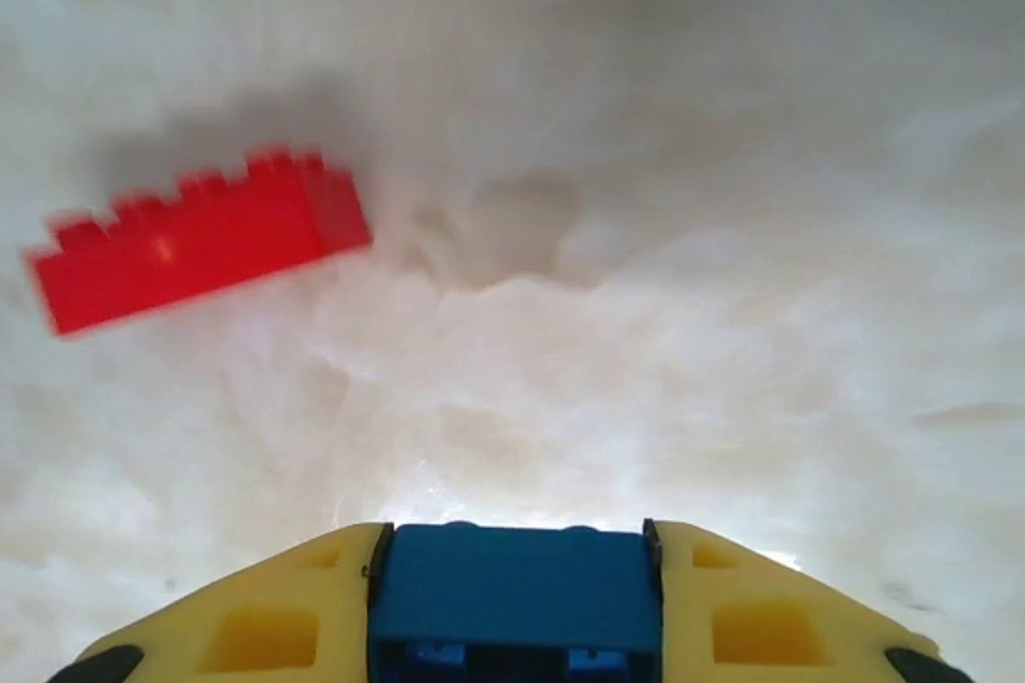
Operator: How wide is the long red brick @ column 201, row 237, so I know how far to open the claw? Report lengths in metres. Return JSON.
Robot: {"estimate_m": 0.024}
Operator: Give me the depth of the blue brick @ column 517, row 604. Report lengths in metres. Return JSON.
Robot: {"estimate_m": 0.069}
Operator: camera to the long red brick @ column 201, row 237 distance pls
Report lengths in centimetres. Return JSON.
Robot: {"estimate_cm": 14.3}
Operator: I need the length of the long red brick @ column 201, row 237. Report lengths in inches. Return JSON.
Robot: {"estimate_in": 2.8}
